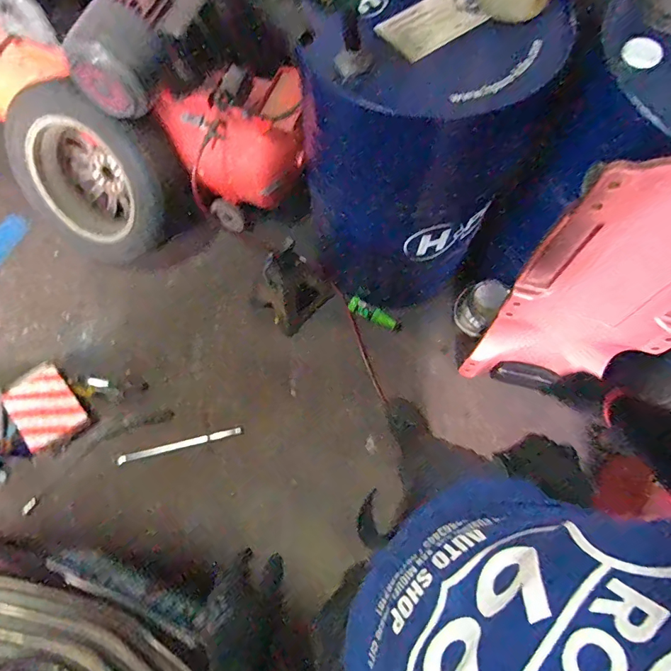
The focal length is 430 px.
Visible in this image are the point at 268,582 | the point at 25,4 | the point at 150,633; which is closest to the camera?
the point at 150,633

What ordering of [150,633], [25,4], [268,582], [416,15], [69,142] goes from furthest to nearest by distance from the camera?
[69,142]
[25,4]
[268,582]
[416,15]
[150,633]

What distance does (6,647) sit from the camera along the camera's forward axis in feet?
2.10

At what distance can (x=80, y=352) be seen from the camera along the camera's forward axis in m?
1.52

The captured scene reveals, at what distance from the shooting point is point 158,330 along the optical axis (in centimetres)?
153.3

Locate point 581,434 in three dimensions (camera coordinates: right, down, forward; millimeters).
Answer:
(762, 308, 1327)

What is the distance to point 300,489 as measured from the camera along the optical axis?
1378 millimetres

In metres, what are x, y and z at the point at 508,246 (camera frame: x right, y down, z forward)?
(0.511, -0.264, 1.263)

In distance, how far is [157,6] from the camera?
1.07 meters

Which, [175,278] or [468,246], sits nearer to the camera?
[468,246]

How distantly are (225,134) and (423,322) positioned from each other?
880 mm

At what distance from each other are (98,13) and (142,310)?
88.8cm

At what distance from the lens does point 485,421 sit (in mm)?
1453

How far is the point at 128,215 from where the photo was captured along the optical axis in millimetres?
1506

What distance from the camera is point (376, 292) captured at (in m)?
1.49

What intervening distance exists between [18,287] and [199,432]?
2.934 feet

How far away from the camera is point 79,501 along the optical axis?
53.36 inches

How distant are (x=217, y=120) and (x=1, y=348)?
1097 mm

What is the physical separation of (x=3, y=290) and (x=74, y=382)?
49.2cm

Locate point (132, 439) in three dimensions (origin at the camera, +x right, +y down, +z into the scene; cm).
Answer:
(-68.5, 35.1, 143.4)

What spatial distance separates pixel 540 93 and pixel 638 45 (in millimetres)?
172

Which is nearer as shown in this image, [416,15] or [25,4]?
[416,15]

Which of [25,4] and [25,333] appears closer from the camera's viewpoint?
[25,4]
